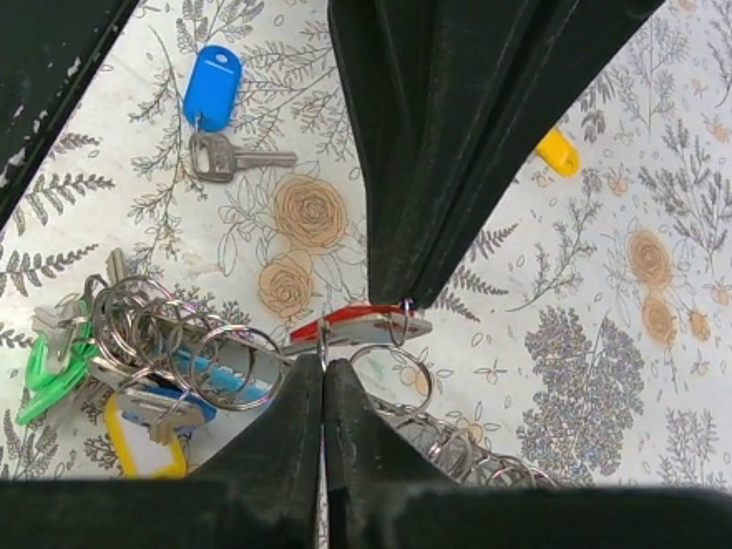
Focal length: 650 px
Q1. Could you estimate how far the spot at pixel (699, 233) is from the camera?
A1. roughly 459 mm

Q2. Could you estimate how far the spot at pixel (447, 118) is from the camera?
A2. roughly 122 mm

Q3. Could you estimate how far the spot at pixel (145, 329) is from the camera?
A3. roughly 214 mm

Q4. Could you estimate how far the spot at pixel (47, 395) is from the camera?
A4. roughly 224 mm

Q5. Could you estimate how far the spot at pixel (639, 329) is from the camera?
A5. roughly 400 mm

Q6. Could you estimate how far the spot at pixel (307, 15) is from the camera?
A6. roughly 347 mm

